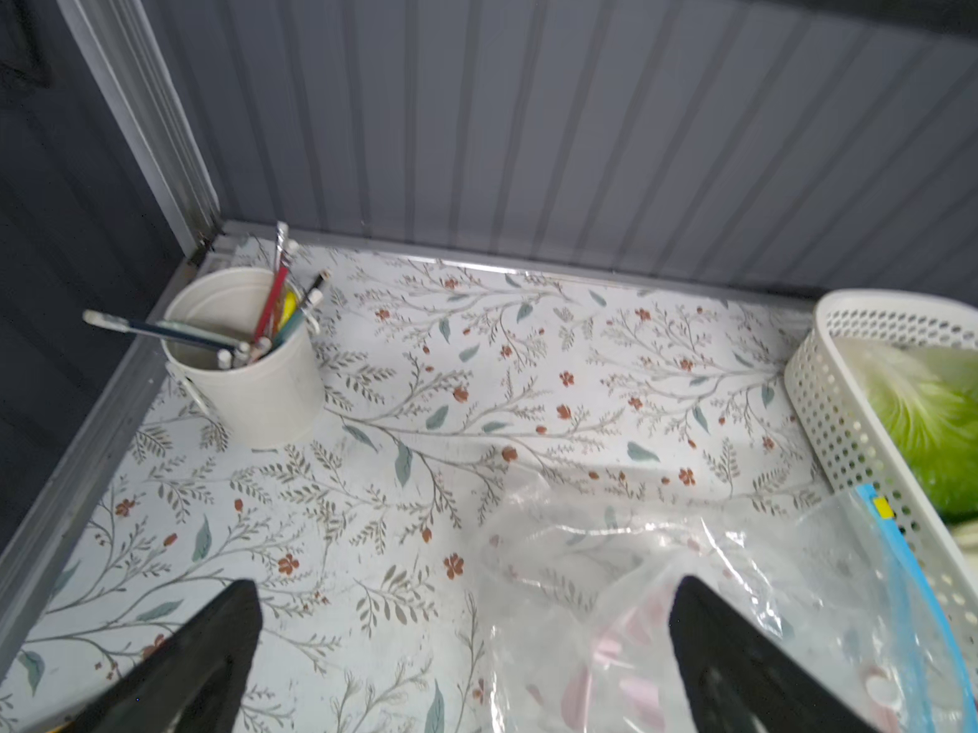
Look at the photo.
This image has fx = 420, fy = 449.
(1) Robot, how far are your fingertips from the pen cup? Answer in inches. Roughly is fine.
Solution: Approximately 10 in
